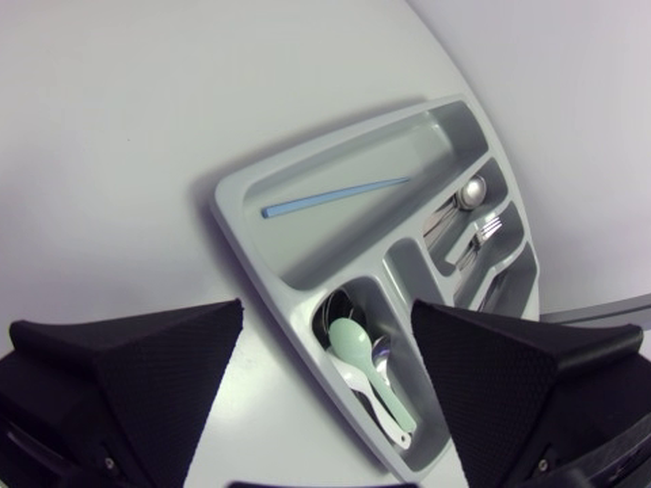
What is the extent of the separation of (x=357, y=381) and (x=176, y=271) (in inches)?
5.54

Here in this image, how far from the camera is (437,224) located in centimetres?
32.2

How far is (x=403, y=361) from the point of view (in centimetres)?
22.5

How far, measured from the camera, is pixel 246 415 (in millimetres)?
173

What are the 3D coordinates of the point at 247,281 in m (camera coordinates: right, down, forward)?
(-0.051, 0.025, 0.196)

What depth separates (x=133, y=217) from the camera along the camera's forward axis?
16.0 cm

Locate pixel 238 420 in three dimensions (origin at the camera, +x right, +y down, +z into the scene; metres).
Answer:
(-0.056, 0.114, 0.169)

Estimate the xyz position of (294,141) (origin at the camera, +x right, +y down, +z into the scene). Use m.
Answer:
(-0.025, -0.083, 0.242)

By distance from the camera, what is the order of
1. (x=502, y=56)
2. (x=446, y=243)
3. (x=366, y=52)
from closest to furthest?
(x=446, y=243), (x=366, y=52), (x=502, y=56)

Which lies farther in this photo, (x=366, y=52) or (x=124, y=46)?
(x=366, y=52)

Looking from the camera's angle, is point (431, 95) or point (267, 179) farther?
point (431, 95)

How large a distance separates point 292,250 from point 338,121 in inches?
5.48

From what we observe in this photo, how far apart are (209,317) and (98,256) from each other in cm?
11.6

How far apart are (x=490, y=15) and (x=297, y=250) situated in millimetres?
620

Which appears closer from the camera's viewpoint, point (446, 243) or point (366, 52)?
point (446, 243)

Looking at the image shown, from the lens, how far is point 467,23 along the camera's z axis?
1.550 feet

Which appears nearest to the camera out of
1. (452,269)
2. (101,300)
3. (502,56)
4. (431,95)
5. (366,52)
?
(101,300)

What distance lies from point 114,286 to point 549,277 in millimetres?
912

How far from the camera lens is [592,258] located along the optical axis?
56.6cm

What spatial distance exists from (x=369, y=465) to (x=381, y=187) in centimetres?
25.8

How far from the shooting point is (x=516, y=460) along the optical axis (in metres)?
0.044

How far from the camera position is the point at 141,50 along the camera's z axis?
0.174 meters

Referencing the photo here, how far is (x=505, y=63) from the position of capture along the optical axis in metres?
0.477
